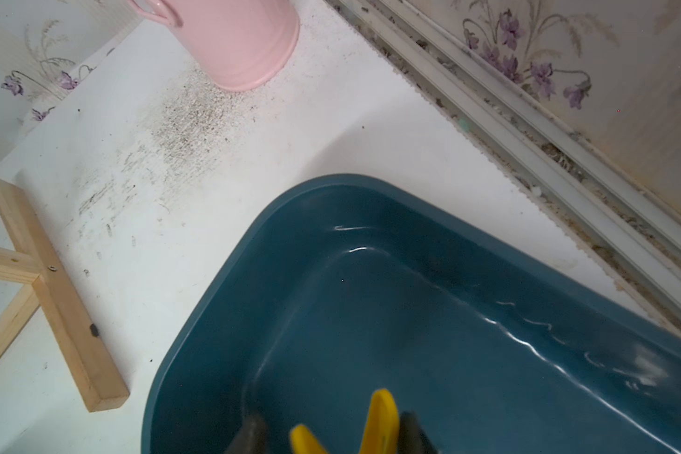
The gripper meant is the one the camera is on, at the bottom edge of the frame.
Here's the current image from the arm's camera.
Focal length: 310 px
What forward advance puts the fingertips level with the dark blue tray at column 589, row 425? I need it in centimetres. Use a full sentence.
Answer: Ignoring sideways offset, the dark blue tray at column 589, row 425 is ahead of the fingertips along the gripper's axis by 3.1 centimetres.
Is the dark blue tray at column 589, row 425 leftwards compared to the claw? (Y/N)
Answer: N.
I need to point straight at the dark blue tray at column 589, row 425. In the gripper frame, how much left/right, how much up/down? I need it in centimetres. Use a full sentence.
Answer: Move the gripper 11.6 centimetres to the right and 4.0 centimetres down.
